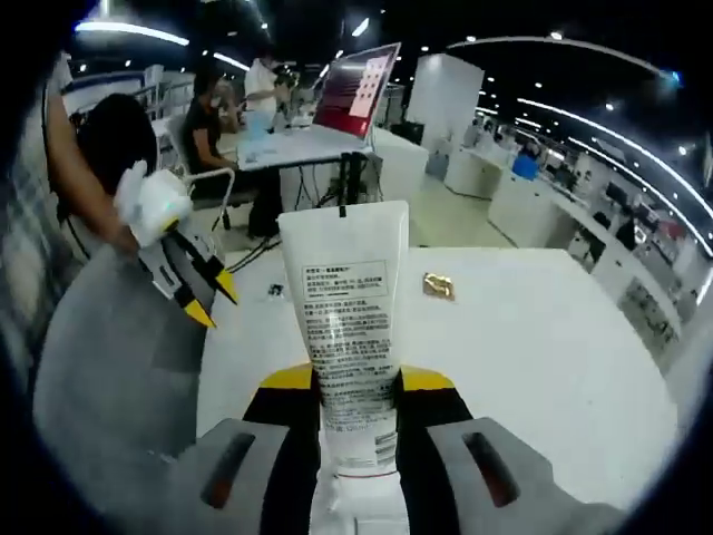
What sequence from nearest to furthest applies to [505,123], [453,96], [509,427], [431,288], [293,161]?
[509,427] < [293,161] < [431,288] < [453,96] < [505,123]

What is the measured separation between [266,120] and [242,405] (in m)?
0.691

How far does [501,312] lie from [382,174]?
1.660 m

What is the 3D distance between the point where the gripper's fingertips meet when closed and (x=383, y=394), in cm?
3.1

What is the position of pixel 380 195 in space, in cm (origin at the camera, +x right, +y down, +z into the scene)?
(18.8, -57.8, 194.7)

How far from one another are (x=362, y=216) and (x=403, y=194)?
203.0 centimetres

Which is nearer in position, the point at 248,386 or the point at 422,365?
the point at 248,386

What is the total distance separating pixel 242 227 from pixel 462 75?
15.176 ft

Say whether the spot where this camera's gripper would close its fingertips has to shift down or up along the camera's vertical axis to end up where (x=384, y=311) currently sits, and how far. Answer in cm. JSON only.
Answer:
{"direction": "up", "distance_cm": 3.6}

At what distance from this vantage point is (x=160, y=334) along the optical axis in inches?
8.92

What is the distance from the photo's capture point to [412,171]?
1845mm

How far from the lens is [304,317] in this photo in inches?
3.65

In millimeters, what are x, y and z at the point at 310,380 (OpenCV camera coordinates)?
(-20, 49, 88)

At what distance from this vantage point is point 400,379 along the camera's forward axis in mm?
95

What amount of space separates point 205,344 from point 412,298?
1.103 ft

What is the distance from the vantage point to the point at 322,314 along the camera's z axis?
92 millimetres

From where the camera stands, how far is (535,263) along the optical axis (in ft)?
1.848

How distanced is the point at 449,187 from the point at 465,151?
675 mm

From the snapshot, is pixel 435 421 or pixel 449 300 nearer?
pixel 435 421

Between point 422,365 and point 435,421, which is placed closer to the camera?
point 435,421

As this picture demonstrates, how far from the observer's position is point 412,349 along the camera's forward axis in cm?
31.0

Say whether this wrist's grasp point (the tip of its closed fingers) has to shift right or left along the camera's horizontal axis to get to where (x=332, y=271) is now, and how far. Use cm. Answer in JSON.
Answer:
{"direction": "left", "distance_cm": 2.1}

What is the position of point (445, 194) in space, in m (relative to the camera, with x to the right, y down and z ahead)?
(1.281, -1.019, 3.219)

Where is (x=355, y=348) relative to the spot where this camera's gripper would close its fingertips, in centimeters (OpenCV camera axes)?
(-1.2, -2.0, -3.4)

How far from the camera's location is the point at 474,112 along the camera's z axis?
137.76 inches

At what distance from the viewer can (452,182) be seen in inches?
130.91

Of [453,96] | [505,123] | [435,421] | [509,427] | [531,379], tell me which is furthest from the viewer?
[505,123]
